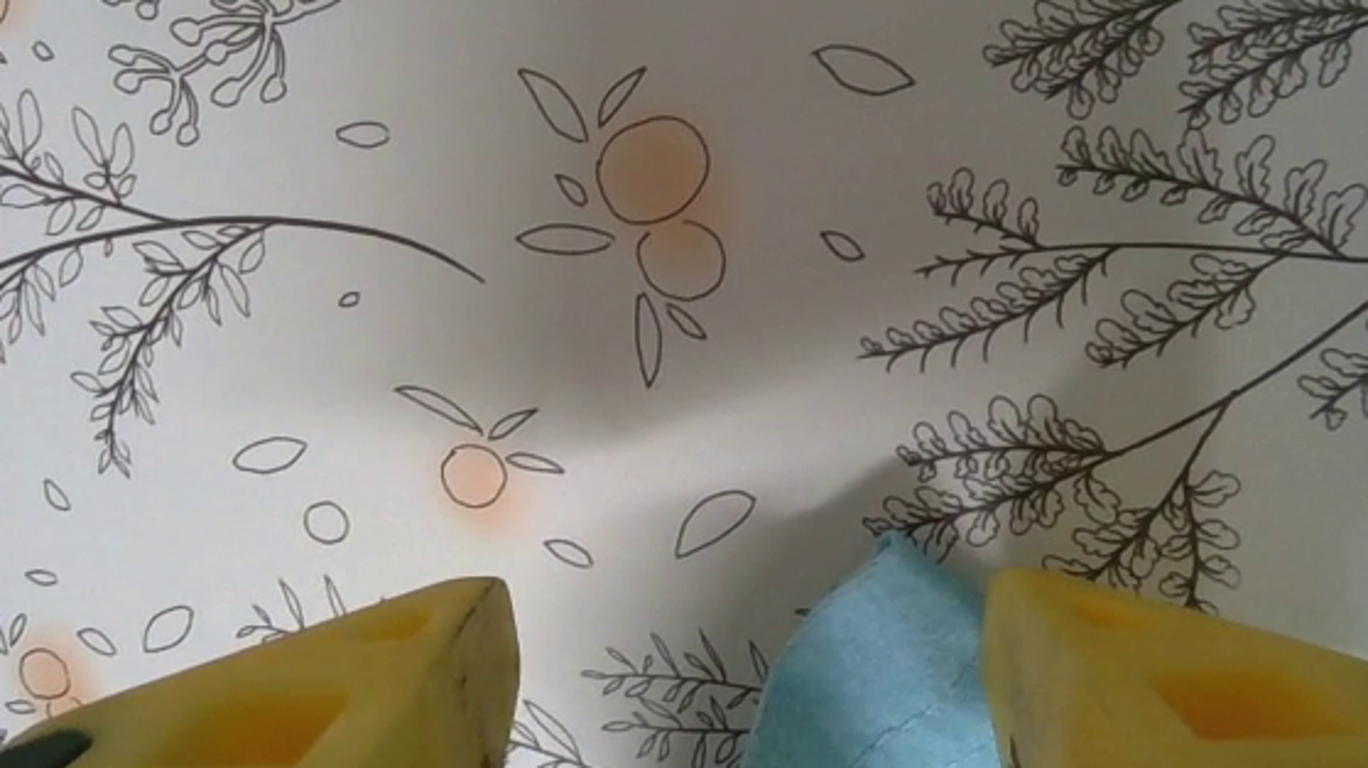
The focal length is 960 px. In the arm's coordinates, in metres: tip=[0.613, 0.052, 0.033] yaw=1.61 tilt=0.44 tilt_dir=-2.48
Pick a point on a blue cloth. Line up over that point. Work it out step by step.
Blue cloth: pixel (874, 749)
Going straight down, the gripper lands at: (775, 571)
Gap right in the picture ≈ 0.011 m
Gap up in the picture ≈ -0.017 m
Picture right, in the arm's axes = (cos(yaw), sin(yaw)) = (cos(1.61), sin(1.61)) = (-0.039, 0.999)
Picture up, in the arm's axes = (-sin(yaw), cos(yaw)) = (-0.999, -0.039)
Move = gap right * picture right + gap up * picture up = 0.011 * (-0.039, 0.999) + (-0.017) * (-0.999, -0.039) = (0.017, 0.012) m
Goal = tip + move = (0.613, 0.052) + (0.017, 0.012) = (0.630, 0.064) m
Length of the move = sqrt(0.017^2 + 0.012^2) = 0.021 m
Lined up to begin with (within 0.02 m)? 0.021 >= 0.02, so no
